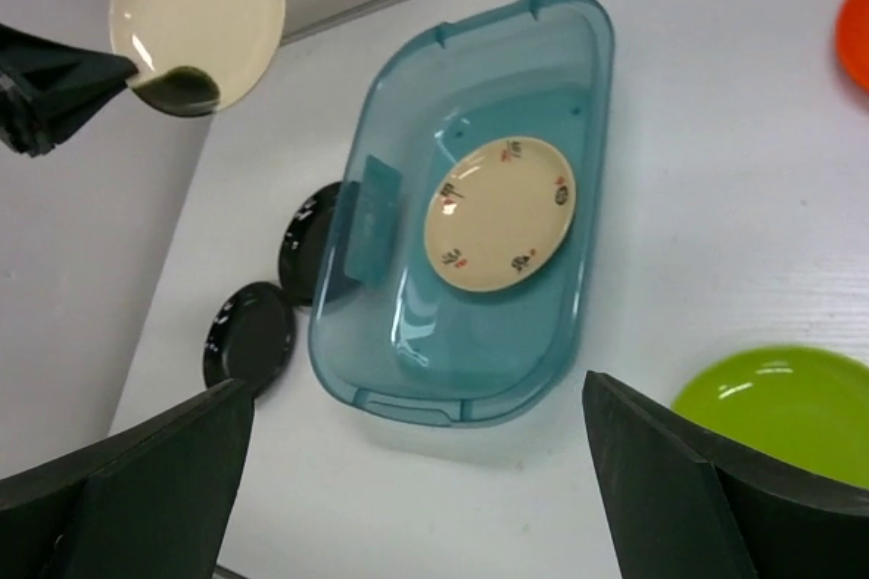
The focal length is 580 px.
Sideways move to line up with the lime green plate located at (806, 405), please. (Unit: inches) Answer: right 9.2
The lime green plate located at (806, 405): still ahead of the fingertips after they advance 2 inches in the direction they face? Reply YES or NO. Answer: YES
